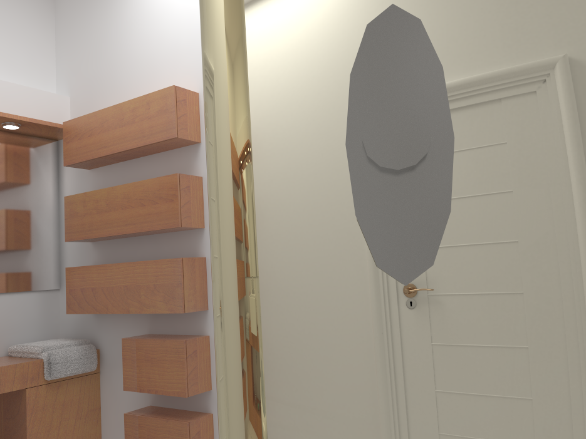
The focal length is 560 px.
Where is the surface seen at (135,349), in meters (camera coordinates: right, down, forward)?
(-0.74, 0.61, 2.60)

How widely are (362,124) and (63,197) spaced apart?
3332 millimetres

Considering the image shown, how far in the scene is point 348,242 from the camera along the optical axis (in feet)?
0.72

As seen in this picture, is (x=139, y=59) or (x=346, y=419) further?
(x=139, y=59)

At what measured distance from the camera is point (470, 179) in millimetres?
214

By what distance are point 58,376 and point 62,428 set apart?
10.8 inches

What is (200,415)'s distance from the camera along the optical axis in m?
2.51

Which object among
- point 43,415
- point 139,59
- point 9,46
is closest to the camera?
point 43,415

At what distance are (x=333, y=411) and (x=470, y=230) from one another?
0.29 feet

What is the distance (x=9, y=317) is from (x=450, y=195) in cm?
323

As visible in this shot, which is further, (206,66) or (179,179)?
(179,179)

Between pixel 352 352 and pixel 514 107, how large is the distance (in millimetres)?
113

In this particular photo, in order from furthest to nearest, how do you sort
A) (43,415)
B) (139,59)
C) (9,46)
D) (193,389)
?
(9,46) → (139,59) → (43,415) → (193,389)

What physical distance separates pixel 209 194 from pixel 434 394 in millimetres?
115

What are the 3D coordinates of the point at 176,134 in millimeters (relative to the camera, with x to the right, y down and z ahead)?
(-530, -388, 2516)

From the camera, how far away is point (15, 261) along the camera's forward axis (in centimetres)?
302

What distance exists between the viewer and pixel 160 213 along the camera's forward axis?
8.35 feet

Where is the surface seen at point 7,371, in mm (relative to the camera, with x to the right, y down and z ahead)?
(-1332, 707, 2577)

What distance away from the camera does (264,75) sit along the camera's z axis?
229mm

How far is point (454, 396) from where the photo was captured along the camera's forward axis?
0.68ft

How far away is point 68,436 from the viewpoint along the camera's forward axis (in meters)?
2.80

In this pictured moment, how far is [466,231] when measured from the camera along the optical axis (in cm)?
21

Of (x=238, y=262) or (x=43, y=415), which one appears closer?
(x=238, y=262)
